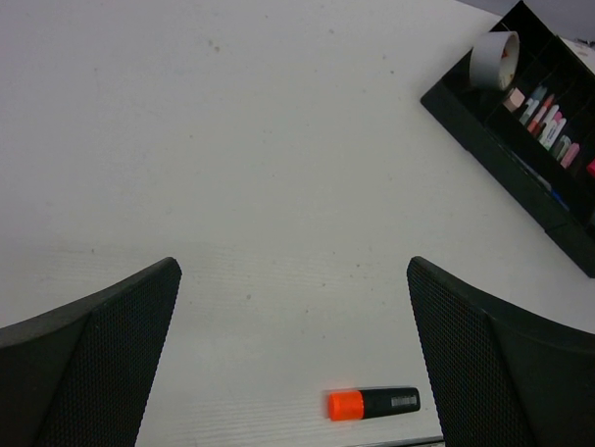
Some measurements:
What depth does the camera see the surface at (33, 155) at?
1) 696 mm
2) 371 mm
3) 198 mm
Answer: 2
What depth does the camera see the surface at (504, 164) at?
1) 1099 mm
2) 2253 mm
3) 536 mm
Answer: 3
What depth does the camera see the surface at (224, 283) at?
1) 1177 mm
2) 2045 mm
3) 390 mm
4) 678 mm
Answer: 3
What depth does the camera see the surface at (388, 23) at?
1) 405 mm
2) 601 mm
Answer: 2
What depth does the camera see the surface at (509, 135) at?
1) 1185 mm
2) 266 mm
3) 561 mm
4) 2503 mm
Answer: 3
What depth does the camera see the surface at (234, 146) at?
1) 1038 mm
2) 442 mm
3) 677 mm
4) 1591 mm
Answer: 2
